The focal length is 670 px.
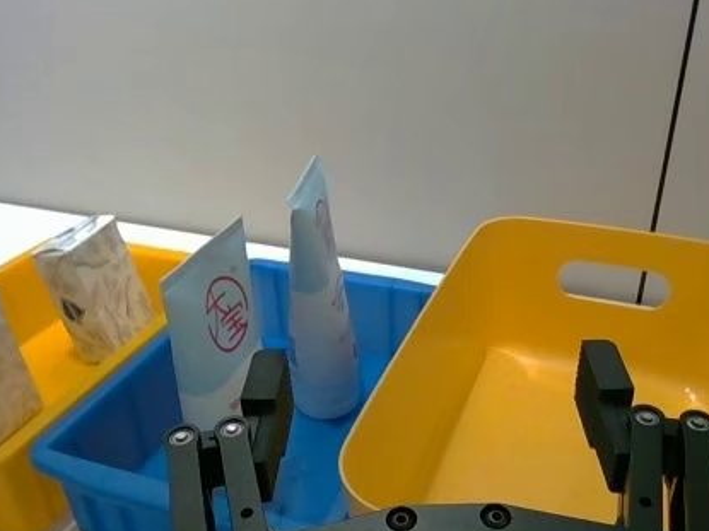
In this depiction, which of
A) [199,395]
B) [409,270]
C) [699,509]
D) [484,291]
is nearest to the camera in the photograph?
[699,509]

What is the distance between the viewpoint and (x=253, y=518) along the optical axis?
14.1 centimetres

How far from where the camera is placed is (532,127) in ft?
1.727

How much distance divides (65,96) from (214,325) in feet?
1.646

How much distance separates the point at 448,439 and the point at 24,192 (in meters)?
0.622

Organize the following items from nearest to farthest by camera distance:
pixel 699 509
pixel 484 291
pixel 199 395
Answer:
pixel 699 509 → pixel 199 395 → pixel 484 291

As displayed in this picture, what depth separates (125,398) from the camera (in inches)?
15.99

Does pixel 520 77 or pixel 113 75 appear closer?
pixel 520 77

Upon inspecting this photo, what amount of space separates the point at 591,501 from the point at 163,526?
0.765ft

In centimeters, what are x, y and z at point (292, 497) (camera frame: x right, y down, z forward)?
(-3.5, 13.6, 39.1)

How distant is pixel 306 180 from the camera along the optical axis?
0.370 metres

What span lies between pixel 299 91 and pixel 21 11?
301mm

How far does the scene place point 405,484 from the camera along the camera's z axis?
34.1cm

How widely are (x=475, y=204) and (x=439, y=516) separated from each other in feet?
1.573

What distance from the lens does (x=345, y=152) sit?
0.609 metres

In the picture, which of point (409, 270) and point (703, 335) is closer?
point (703, 335)

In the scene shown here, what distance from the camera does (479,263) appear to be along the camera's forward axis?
0.438m

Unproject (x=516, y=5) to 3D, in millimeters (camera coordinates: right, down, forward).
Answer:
(119, -190, 488)

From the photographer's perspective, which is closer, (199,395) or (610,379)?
(610,379)

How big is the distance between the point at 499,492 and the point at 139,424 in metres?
0.221

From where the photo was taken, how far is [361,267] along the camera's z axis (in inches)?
25.46

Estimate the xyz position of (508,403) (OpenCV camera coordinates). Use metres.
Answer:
(0.103, 0.093, 0.439)

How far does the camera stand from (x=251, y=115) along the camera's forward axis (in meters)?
0.630
